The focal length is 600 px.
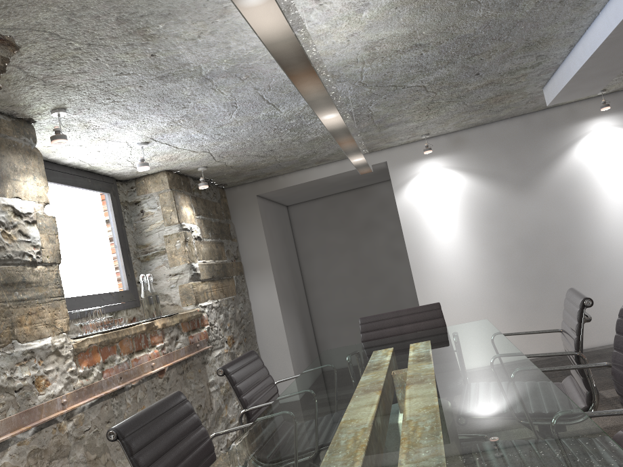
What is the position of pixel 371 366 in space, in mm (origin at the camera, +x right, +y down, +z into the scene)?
(250, 556, 2503)

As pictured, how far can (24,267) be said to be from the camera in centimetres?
262

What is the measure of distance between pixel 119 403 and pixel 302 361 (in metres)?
3.20

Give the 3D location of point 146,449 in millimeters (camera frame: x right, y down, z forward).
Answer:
(-472, 618, 1714)

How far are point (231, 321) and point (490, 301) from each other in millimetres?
2324

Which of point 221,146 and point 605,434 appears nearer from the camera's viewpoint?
point 605,434

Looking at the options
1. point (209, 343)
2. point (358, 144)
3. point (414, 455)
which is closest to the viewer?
point (414, 455)

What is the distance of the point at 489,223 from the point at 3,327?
13.7ft

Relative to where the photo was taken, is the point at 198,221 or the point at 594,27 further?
the point at 198,221

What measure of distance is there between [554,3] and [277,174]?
10.7ft

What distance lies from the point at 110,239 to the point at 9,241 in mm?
1671

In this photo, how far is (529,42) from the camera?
11.1 ft

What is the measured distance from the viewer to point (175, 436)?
189 cm

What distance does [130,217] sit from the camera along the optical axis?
456cm

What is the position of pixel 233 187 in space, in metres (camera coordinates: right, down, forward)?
(-0.76, -0.45, 5.87)

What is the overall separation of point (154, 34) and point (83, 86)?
21.3 inches

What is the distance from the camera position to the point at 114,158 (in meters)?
3.90

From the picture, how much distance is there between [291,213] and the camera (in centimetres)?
716

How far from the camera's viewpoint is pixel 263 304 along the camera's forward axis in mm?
5780

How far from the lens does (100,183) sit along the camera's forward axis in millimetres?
4212

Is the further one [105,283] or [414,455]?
[105,283]

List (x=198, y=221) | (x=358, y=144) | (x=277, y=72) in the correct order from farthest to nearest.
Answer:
(x=198, y=221) > (x=277, y=72) > (x=358, y=144)

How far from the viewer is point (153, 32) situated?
7.44 ft
